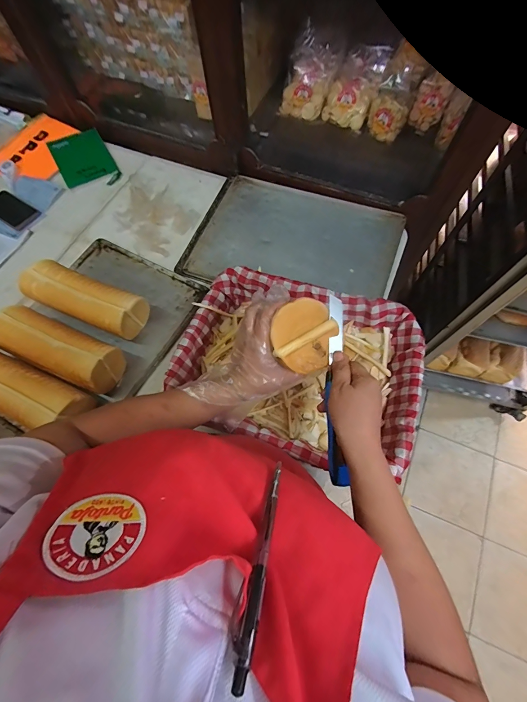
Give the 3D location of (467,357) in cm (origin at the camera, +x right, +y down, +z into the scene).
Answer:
(71.1, 2.3, 106.0)

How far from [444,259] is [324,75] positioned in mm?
646

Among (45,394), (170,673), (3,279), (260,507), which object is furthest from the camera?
(3,279)

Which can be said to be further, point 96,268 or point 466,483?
point 466,483

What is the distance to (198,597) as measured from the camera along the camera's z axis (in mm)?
175

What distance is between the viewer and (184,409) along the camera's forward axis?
14.91 inches

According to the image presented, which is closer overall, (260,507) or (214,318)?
(260,507)

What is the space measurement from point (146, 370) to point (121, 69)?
0.827m

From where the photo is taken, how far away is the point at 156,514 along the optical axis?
0.624 feet

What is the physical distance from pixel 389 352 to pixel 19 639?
571 mm

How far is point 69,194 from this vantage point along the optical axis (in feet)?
2.673

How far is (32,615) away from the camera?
5.38 inches

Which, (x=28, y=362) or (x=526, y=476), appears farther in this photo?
(x=526, y=476)

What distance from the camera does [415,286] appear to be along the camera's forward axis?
1188 millimetres

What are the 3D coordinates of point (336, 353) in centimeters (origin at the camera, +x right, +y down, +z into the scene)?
(9.4, 0.3, 39.2)

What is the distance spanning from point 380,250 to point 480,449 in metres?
0.993

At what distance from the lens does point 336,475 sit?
38.0 cm

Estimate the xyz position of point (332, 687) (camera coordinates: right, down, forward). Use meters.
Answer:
(0.035, 0.173, 0.156)

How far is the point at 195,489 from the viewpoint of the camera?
0.214 meters

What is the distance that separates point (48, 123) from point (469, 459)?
180.4 cm

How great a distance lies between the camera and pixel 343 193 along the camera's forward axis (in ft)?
2.516

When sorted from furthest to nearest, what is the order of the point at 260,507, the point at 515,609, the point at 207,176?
the point at 515,609 → the point at 207,176 → the point at 260,507

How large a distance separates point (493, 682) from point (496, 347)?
1167 mm
